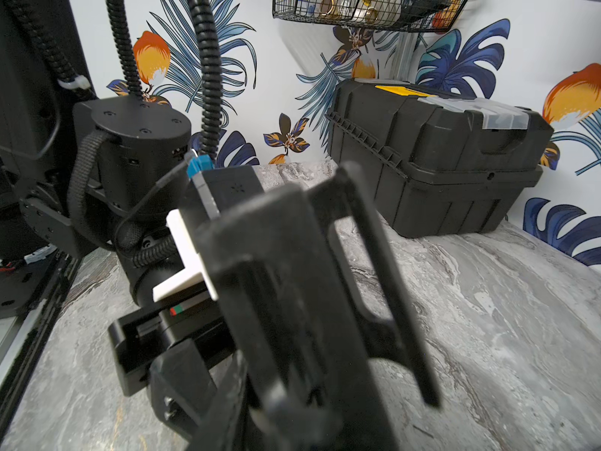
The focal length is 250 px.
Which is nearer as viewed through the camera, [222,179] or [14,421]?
[222,179]

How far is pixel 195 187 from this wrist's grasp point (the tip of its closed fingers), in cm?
7.4

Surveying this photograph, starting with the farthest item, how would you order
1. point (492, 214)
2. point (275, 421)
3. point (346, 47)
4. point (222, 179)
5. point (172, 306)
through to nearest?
1. point (346, 47)
2. point (492, 214)
3. point (172, 306)
4. point (222, 179)
5. point (275, 421)

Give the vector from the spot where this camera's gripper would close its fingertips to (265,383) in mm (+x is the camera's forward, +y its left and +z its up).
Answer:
(-32, 3, 12)

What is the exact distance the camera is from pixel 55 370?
0.211 m

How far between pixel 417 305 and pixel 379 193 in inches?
8.41

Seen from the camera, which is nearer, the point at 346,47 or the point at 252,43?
the point at 252,43

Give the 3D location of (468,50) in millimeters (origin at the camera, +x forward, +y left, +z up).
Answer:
(570, -363, 355)

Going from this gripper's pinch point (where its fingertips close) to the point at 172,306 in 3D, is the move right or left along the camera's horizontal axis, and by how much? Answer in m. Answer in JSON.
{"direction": "left", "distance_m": 0.066}

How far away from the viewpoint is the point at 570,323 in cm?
32.7

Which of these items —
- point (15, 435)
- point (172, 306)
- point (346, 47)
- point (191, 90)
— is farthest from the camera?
point (346, 47)

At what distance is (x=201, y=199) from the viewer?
9.9cm

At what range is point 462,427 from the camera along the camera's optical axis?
0.221 m

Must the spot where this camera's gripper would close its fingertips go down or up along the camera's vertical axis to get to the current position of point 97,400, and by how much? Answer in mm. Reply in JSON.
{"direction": "down", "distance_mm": 86}

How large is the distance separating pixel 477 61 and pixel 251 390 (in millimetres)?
720

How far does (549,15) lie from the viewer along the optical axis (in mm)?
445

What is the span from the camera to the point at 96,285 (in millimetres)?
286

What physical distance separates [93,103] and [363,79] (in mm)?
600

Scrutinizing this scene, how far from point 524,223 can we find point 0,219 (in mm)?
807

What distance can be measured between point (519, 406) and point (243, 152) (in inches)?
25.35

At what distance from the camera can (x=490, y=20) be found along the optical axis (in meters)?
0.523

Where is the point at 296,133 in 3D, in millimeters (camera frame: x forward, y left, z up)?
(698, 13, 240)

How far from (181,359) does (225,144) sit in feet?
1.952

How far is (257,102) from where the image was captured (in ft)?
2.036

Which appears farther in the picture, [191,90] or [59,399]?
[191,90]

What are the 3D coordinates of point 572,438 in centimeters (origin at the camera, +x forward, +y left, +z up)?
(22.8, -22.2, -16.2)

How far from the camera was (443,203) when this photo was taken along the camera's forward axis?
39.9 cm
